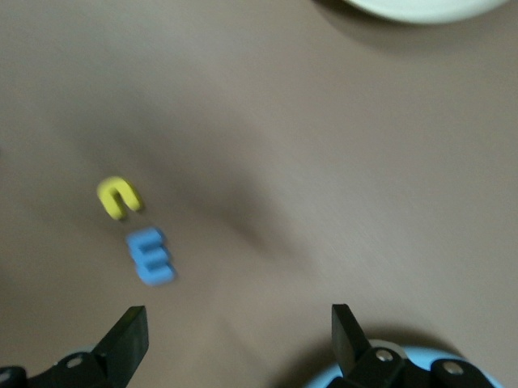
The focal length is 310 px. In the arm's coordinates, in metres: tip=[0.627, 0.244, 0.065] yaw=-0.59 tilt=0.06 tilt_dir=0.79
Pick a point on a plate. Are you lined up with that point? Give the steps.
Plate: at (430, 15)
Where the gripper would land: (244, 270)
Gap right in the image ≈ 0.127 m
Gap up in the image ≈ 0.173 m
Image right, in the arm's axes = (cos(yaw), sin(yaw)) = (cos(-0.59), sin(-0.59)) = (0.831, -0.556)
Image up, in the arm's axes = (-sin(yaw), cos(yaw)) = (0.556, 0.831)
Move = gap right · image right + gap up · image up = 0.127 · (0.831, -0.556) + 0.173 · (0.556, 0.831) = (0.202, 0.073) m
Target = tip + move = (0.627, 0.244) + (0.202, 0.073) = (0.829, 0.317) m
Length of the move = √(0.202² + 0.073²) = 0.215 m
Lined up (within 0.02 m)? 0.215 ≥ 0.02, so no
